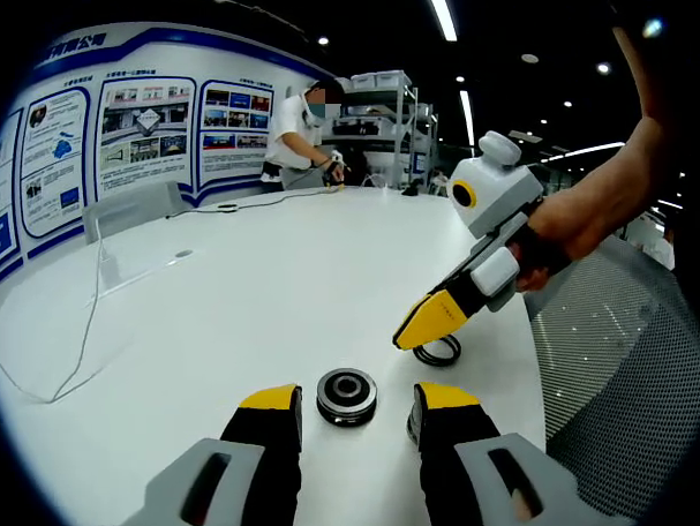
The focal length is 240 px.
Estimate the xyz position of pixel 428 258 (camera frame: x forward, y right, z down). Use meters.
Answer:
(0.440, 0.146, -0.008)

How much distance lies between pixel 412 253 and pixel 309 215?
1.322ft

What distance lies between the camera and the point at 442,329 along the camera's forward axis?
15.1 cm

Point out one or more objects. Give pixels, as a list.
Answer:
- ring [438, 353]

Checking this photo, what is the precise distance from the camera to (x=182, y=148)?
5.309ft

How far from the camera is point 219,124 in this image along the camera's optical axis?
1.856 meters

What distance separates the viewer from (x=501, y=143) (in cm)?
15.7

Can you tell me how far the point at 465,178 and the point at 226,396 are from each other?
26.3 centimetres

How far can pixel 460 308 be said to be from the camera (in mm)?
151

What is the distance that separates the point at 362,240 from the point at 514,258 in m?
0.401

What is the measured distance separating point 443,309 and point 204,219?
80.4cm

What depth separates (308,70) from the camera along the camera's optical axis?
2.536m

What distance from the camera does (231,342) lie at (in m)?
0.212

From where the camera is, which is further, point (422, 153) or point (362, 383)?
point (422, 153)

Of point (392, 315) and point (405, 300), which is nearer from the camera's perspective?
point (392, 315)

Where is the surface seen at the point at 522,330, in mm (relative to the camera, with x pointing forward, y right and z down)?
(237, 212, 81)

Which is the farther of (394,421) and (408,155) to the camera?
(408,155)

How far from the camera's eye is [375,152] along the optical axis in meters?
2.951
